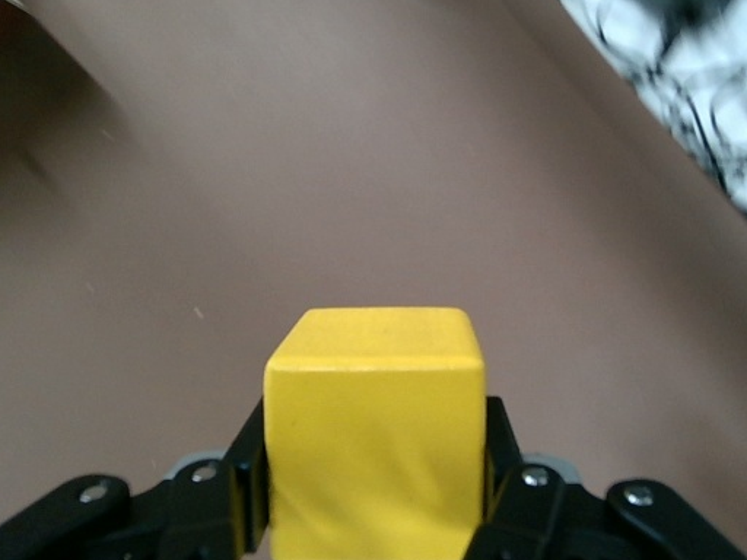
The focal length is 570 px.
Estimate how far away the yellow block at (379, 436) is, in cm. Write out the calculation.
True span ≈ 5.1 cm
Edge pixels: (266, 436), (483, 436)
Apparent span = 483 − 266 = 217 px
Depth = focal length × true span / apparent span = 570 × 5.1 / 217 = 13.4 cm
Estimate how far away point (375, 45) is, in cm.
54.3
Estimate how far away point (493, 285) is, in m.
0.55
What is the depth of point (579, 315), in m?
0.55
